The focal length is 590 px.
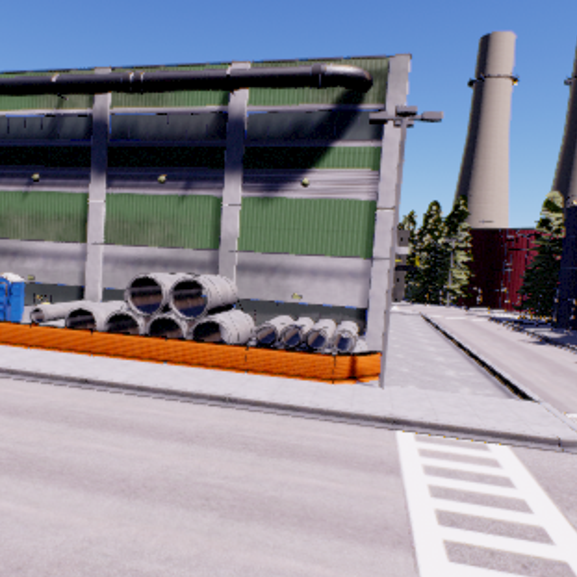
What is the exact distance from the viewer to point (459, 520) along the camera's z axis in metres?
11.6

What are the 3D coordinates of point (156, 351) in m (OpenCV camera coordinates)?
(-5.47, 2.57, 23.55)

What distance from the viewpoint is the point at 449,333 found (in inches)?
1902

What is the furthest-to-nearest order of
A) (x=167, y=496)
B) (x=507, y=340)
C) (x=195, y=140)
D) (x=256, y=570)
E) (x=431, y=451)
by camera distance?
(x=507, y=340) > (x=195, y=140) > (x=431, y=451) > (x=167, y=496) > (x=256, y=570)

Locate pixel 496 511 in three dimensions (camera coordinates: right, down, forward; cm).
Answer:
(390, 435, 1234)

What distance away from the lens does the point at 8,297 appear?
32.2 metres

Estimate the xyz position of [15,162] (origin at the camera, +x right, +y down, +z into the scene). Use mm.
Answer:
(-16647, -7723, 34000)

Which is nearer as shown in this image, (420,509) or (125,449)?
(420,509)

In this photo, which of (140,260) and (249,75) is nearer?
(249,75)

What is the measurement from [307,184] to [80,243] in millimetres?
13500

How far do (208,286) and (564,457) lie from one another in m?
14.9

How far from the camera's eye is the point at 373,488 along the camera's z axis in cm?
1273

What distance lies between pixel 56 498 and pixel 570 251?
2516 inches

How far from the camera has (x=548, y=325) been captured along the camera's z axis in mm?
68644

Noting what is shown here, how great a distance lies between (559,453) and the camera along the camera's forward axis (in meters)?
17.2

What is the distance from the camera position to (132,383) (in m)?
19.3

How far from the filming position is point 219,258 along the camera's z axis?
32.4 metres

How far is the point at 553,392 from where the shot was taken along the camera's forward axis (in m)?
26.9

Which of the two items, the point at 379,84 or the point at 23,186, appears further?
the point at 23,186

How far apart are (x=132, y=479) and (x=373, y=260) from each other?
21846 mm

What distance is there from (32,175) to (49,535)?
29.8 meters

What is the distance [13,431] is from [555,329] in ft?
196

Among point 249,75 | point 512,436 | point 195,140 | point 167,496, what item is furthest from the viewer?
point 195,140
